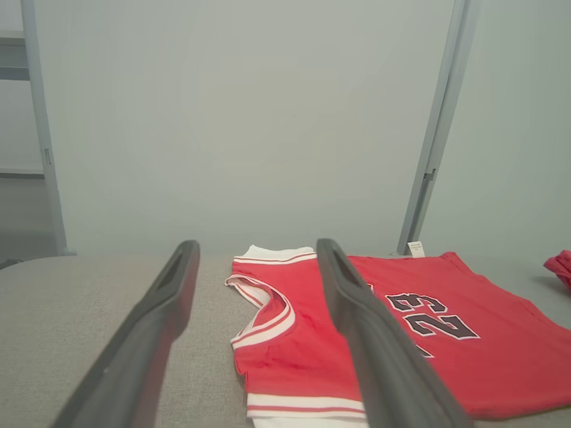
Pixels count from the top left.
Of pixel x=423, y=193 and pixel x=216, y=156, the camera is closer to pixel x=216, y=156.
From the viewpoint of this photo, pixel x=541, y=358 is 32.3 cm away.
Pixel x=373, y=172 has a depth from the camera of 82.3 cm.
Measured point to point, pixel x=423, y=193 and pixel x=541, y=358 are 60.8 cm apart.
In this image, the depth of pixel x=252, y=16 is roughly 65.0 cm.
Measured from the camera, the farther of pixel x=59, y=283 and pixel x=361, y=124 is pixel x=361, y=124.
